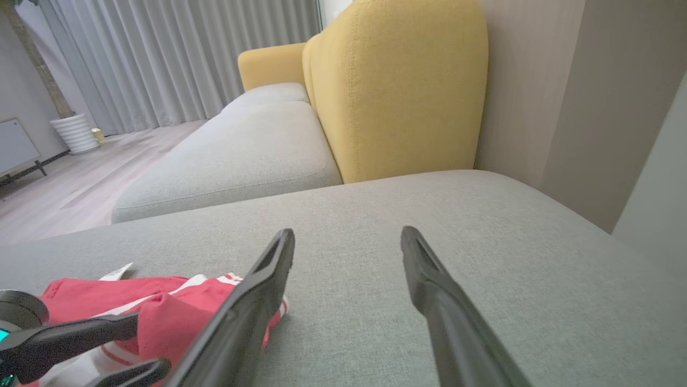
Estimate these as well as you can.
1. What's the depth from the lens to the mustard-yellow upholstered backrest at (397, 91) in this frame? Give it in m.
Around 0.501 m
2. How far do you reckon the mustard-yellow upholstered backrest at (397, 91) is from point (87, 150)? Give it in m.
Around 3.668 m
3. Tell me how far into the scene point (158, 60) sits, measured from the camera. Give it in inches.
Around 121.7 in
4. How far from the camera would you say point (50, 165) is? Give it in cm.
Around 244.1 cm
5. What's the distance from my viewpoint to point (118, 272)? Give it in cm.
Around 29.7 cm
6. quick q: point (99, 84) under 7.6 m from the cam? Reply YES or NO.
YES
